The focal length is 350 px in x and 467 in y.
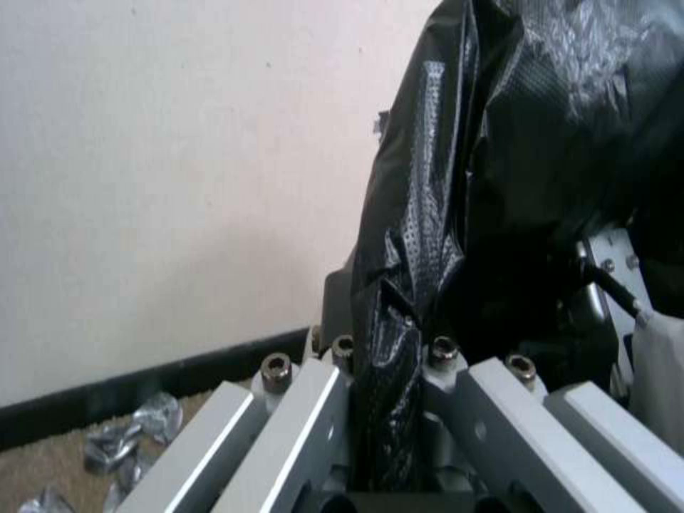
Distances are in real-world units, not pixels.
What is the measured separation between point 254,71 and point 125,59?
0.112 m

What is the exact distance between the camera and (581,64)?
0.114 m

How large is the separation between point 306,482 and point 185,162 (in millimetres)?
345

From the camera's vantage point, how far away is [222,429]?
3.07 inches

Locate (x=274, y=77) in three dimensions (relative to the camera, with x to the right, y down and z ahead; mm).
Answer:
(-73, -143, 364)

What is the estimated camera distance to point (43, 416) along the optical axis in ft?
1.356

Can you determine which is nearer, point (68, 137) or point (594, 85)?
point (594, 85)

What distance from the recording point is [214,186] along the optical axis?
0.388m

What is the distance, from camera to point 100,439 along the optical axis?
0.436 m

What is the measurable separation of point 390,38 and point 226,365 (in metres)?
0.396

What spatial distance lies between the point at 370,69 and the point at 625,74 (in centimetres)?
31.8

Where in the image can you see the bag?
[427, 235]

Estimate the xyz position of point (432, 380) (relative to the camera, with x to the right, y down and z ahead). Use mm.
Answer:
(24, 25, 98)

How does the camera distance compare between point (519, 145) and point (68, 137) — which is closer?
point (519, 145)

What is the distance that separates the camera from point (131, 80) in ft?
1.012

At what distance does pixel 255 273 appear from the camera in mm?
468

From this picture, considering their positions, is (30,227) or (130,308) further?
(130,308)

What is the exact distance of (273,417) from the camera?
0.078m
